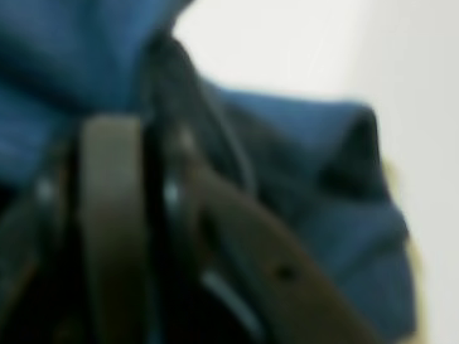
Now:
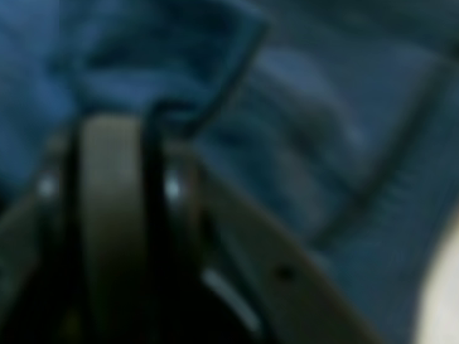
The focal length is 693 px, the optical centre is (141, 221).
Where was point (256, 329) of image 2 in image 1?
on the gripper
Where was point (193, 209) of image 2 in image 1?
on the gripper
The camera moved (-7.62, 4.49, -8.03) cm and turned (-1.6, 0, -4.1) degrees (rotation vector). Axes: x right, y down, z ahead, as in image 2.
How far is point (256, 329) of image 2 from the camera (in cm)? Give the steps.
Same point in image 1: it moves with the camera, so can't triangulate
Estimated depth ≈ 7.8 cm
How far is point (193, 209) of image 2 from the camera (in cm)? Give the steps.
Same point in image 1: it moves with the camera, so can't triangulate
Estimated depth ≈ 9.5 cm
